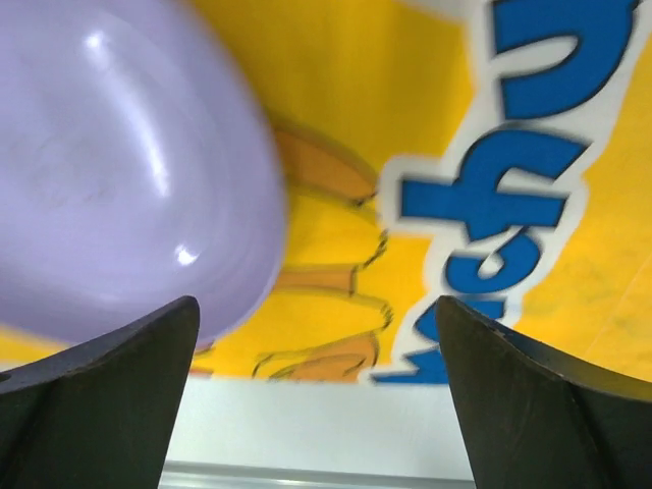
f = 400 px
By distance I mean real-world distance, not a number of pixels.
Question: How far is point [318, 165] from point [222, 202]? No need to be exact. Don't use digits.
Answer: two inches

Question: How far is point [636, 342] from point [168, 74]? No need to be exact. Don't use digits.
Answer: eleven inches

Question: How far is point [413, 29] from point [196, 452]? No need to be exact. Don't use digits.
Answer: sixteen inches

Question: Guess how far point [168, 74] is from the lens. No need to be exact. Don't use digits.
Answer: five inches

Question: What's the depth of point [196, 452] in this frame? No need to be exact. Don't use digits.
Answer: fifteen inches

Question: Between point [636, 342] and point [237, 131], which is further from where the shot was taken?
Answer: point [636, 342]

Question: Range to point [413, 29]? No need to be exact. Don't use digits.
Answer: five inches

